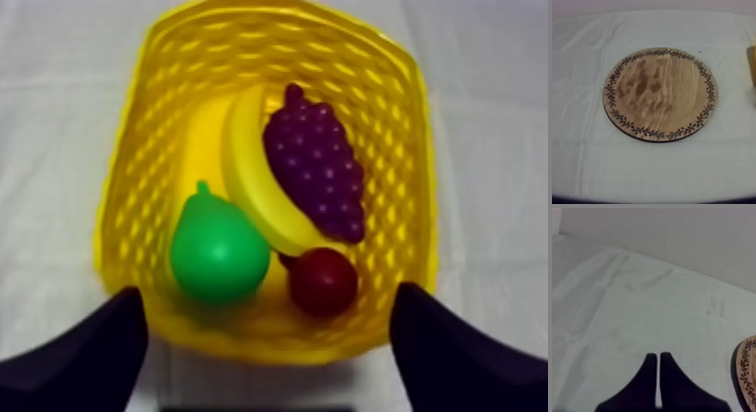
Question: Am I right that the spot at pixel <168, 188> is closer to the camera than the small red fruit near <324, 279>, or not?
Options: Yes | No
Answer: No

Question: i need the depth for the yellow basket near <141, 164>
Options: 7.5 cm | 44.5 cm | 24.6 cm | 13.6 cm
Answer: 24.6 cm

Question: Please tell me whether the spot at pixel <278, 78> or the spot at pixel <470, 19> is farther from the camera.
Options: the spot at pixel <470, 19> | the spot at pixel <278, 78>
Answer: the spot at pixel <470, 19>

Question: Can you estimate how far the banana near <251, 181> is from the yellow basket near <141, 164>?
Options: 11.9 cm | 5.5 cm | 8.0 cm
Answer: 8.0 cm

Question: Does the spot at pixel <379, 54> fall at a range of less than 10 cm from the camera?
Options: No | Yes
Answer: No

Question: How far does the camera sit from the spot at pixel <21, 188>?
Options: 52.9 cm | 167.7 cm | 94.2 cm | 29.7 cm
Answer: 29.7 cm

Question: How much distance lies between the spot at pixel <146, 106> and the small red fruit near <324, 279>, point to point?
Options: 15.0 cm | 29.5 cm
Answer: 15.0 cm

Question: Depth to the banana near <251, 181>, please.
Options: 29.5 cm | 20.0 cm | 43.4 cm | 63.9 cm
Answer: 29.5 cm

